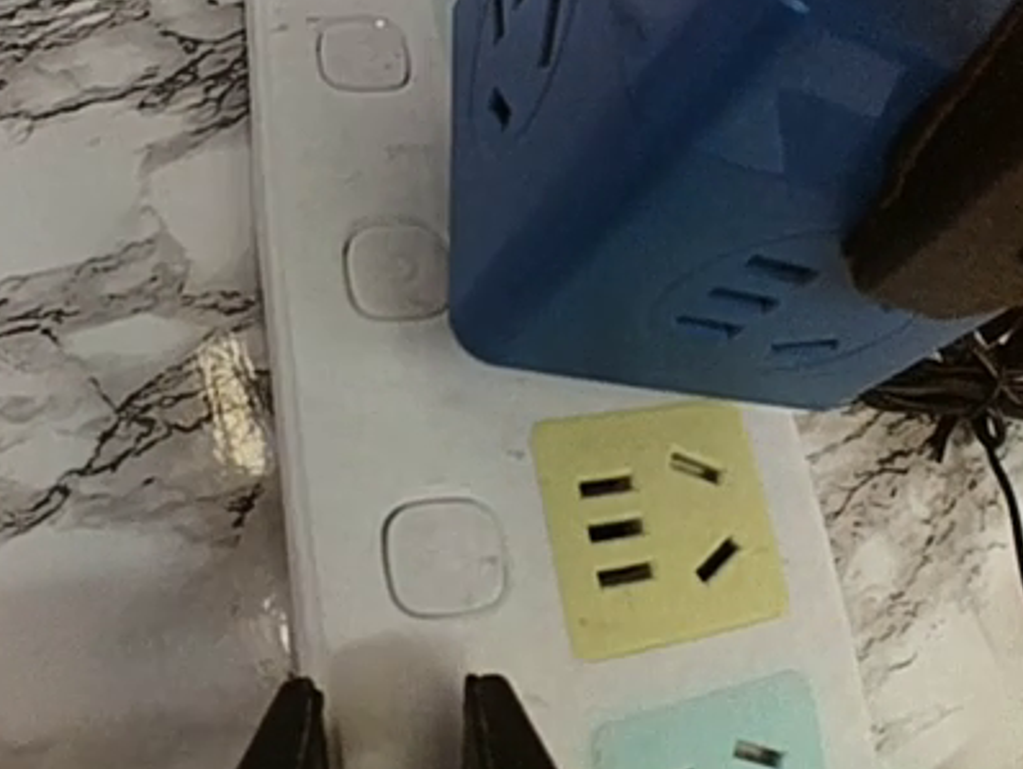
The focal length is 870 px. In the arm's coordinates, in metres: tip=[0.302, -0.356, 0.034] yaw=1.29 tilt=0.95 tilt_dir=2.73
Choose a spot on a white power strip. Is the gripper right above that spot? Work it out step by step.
White power strip: pixel (425, 587)
Spot straight below the gripper: (402, 716)
Offset right in the image ≈ 0.003 m
Offset up in the image ≈ 0.015 m
Image right, in the arm's axes = (cos(yaw), sin(yaw)) = (cos(1.29), sin(1.29)) = (0.277, 0.961)
Image up, in the arm's axes = (-sin(yaw), cos(yaw)) = (-0.961, 0.277)
Move = offset right · image right + offset up · image up = 0.003 · (0.277, 0.961) + 0.015 · (-0.961, 0.277) = (-0.014, 0.007) m
New position = tip + move = (0.302, -0.356) + (-0.014, 0.007) = (0.288, -0.349) m
Length of the move = √((-0.014)² + 0.007²) = 0.016 m
Lined up (within 0.02 m)? 0.016 < 0.02, so yes
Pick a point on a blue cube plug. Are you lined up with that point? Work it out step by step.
Blue cube plug: pixel (625, 106)
Spot straight below the gripper: (402, 716)
Offset right in the image ≈ 0.013 m
Offset up in the image ≈ 0.052 m
Image right, in the arm's axes = (cos(yaw), sin(yaw)) = (cos(1.29), sin(1.29)) = (0.277, 0.961)
Image up, in the arm's axes = (-sin(yaw), cos(yaw)) = (-0.961, 0.277)
Move = offset right · image right + offset up · image up = 0.013 · (0.277, 0.961) + 0.052 · (-0.961, 0.277) = (-0.046, 0.027) m
New position = tip + move = (0.302, -0.356) + (-0.046, 0.027) = (0.256, -0.329) m
Length of the move = √((-0.046)² + 0.027²) = 0.053 m
Lined up (within 0.02 m)? 0.053 ≥ 0.02, so no
